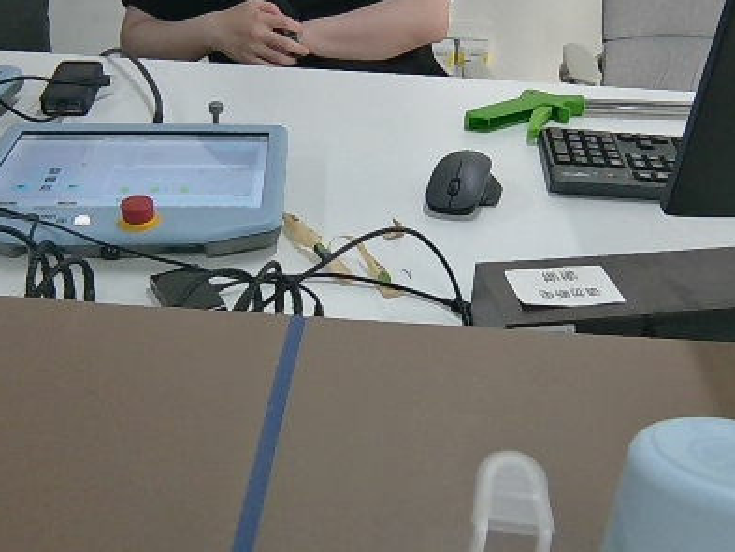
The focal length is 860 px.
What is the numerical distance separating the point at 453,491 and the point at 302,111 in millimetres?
702

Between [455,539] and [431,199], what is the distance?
49.5cm

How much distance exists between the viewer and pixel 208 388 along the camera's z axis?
492mm

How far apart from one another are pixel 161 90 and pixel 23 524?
30.17 inches

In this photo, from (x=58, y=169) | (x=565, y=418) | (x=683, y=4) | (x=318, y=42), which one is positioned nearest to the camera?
(x=565, y=418)

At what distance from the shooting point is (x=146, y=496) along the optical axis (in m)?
0.427

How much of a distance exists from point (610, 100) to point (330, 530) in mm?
837

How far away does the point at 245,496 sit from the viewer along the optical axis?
0.430 m

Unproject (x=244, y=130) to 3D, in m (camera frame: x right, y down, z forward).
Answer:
(-0.133, -0.157, 0.927)

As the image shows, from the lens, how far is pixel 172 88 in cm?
109.4

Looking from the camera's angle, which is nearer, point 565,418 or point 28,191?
point 565,418

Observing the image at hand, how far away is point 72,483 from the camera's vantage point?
17.03 inches

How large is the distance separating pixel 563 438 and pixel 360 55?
100.6 cm

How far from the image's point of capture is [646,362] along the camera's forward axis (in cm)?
52.3

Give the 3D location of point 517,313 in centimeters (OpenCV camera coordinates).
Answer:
(10.8, 2.7, 62.1)

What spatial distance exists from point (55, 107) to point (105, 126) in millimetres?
132

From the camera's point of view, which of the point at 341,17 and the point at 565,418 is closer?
the point at 565,418

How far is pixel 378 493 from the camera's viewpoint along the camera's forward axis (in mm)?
433

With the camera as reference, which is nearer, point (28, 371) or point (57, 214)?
point (28, 371)

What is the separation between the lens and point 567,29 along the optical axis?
2.374 meters

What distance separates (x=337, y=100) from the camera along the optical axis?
1086mm

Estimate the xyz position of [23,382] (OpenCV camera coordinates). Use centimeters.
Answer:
(-19.2, 5.9, 49.1)

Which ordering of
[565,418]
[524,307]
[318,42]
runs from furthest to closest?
[318,42] → [524,307] → [565,418]
